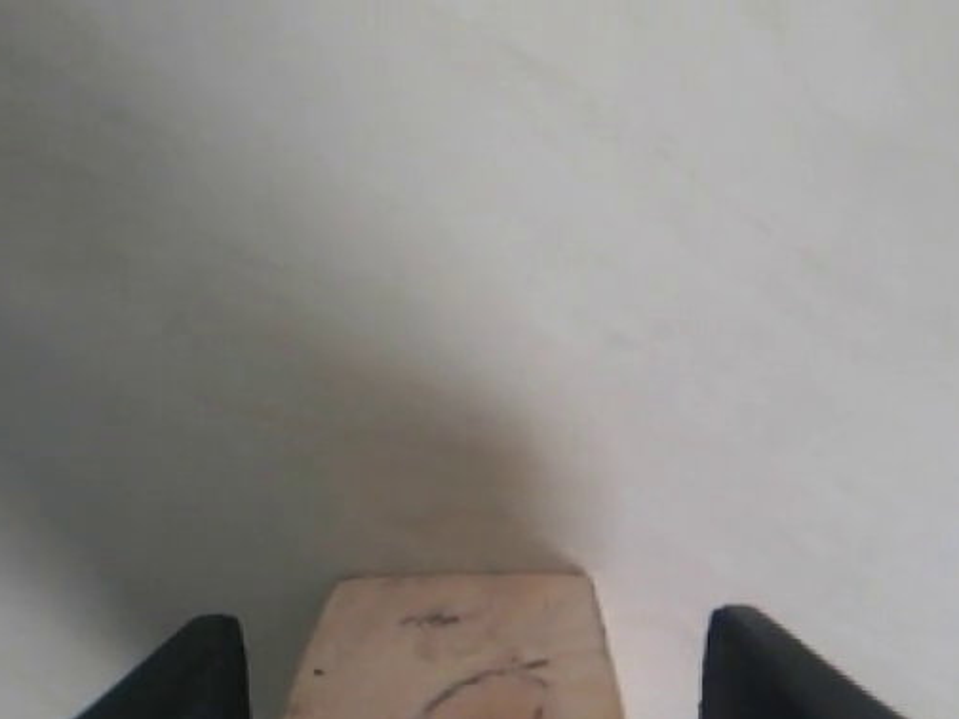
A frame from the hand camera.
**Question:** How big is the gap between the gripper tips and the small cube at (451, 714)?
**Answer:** 0.014 m

